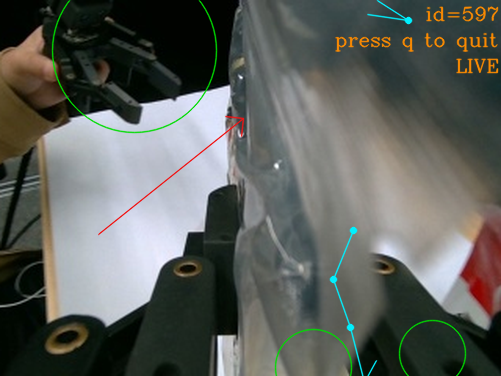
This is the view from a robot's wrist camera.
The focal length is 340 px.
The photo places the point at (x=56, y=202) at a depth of 471 mm.
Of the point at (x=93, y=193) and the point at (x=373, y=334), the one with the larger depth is the point at (x=93, y=193).
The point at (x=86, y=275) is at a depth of 396 mm.
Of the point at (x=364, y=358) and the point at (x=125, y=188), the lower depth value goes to the point at (x=364, y=358).
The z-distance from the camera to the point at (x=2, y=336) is 370 mm.
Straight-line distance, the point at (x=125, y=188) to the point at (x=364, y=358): 478 mm.
